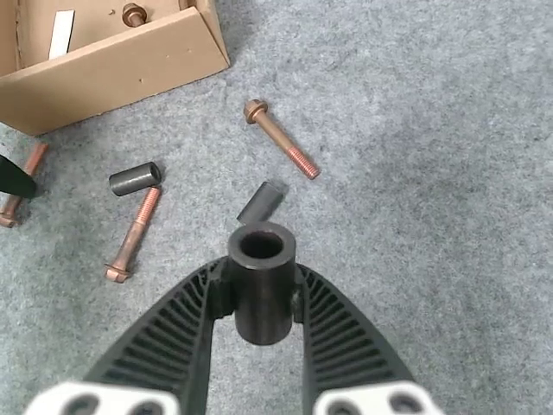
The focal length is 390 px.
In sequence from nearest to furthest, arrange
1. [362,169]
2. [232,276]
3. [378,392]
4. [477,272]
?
[378,392] → [232,276] → [477,272] → [362,169]

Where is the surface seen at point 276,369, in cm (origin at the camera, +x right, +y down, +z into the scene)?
(-0.6, 10.9, 26.2)

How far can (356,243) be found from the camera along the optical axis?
272 millimetres

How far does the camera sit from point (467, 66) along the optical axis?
28.7 cm

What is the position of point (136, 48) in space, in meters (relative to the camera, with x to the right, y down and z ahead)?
(-0.102, -0.109, 0.269)

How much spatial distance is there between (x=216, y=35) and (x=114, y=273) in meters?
0.18

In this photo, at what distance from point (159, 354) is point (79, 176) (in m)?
0.28

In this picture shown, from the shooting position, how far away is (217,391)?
0.871ft

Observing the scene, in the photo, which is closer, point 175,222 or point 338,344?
point 338,344

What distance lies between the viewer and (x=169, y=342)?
0.302 feet

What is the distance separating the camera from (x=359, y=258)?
0.883 ft

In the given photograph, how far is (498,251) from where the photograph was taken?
0.26m

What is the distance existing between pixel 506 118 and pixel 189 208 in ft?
0.78

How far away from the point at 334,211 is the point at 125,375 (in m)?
0.21

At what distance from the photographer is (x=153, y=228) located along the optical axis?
300mm

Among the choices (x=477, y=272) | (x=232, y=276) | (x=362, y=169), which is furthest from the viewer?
(x=362, y=169)

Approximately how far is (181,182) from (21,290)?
0.499 ft

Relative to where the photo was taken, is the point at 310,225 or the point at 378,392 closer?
the point at 378,392

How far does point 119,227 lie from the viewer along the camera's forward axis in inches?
12.01

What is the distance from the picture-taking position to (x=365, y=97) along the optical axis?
29.4 cm

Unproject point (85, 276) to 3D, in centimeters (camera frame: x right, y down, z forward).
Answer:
(-15.3, 5.3, 30.1)

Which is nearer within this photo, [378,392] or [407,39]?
[378,392]

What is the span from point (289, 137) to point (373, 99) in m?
0.07
